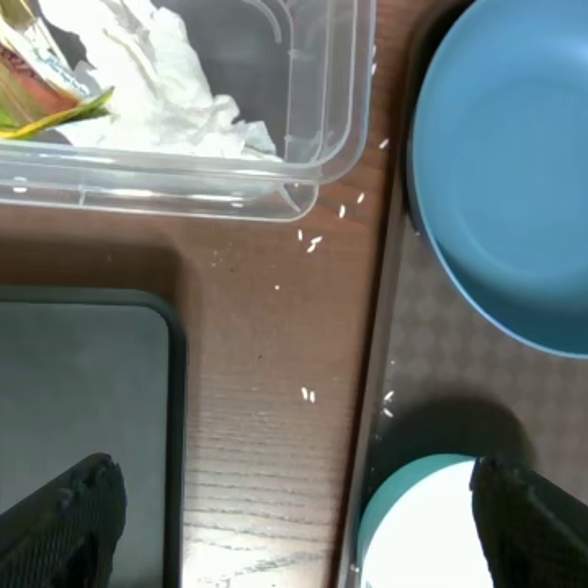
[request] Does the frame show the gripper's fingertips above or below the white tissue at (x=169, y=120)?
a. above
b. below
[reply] b.
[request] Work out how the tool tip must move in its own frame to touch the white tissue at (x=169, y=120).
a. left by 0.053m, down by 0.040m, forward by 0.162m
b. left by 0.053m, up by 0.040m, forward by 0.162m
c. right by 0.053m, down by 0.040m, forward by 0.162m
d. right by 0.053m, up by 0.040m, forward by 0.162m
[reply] b.
